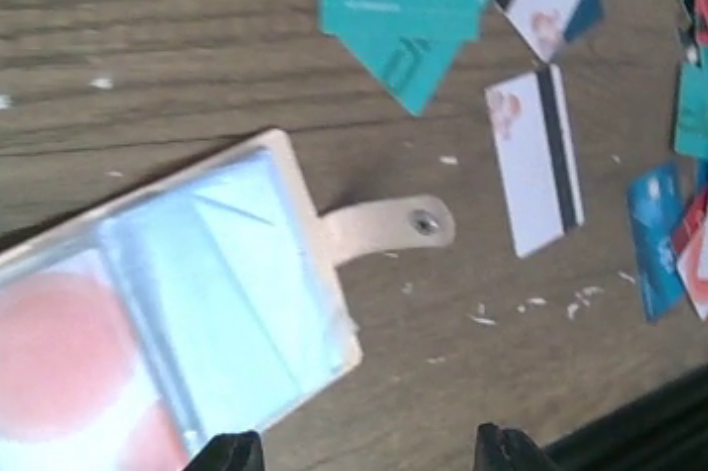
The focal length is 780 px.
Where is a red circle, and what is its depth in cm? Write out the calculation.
Pixel: (48, 355)
Edges: (6, 287), (77, 428)
Size in the image = sqrt((77 - 6)**2 + (428 - 287)**2) = 158 px
True size ~ 5.2 cm
Distance from the camera = focal length * true size / size in the image = 780 * 5.2 / 158 = 25.7 cm
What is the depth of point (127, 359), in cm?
25.8
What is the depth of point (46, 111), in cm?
24.4
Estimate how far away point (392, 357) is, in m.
0.338
